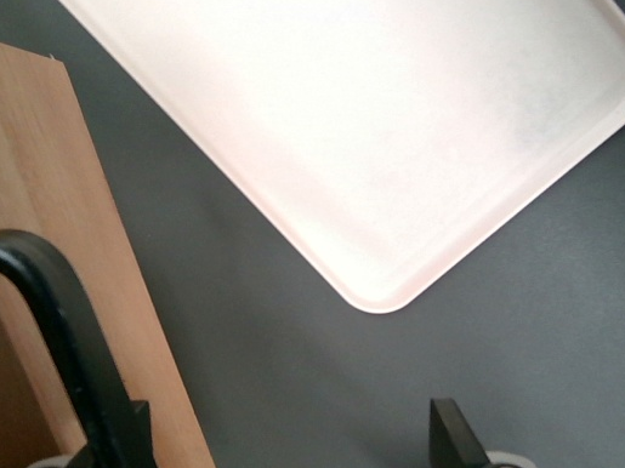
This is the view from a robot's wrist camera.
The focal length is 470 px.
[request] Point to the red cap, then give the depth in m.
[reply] I don't see the red cap anywhere in the frame.
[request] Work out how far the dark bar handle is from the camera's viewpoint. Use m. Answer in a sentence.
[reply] Seen from the camera, the dark bar handle lies at a depth of 0.10 m.
